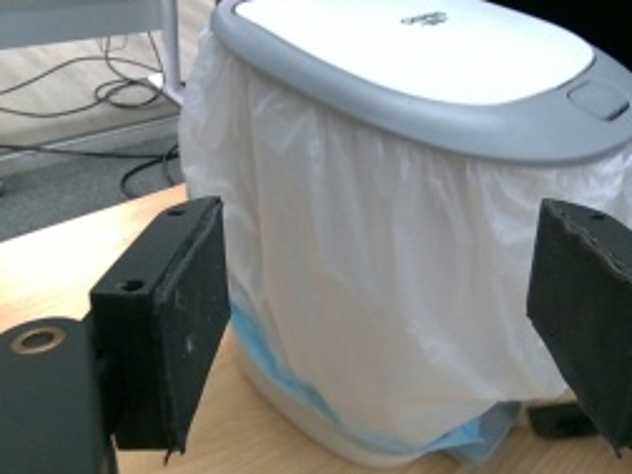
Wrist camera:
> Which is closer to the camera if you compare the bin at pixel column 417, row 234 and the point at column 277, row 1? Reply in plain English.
Looks like the bin at pixel column 417, row 234.
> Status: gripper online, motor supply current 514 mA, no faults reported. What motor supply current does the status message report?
514 mA
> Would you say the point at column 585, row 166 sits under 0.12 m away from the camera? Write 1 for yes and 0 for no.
0
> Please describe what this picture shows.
The picture shows a lidded bin with a white plastic liner on a light wooden surface, viewed between two black gripper jaws, with loose cables in the background.
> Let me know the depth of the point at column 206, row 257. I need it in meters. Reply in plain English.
It's 0.095 m away.
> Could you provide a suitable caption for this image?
A robotic gripper faces a lined bin with a white and grey lid.
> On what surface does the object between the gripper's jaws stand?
It stands on a light wooden surface.
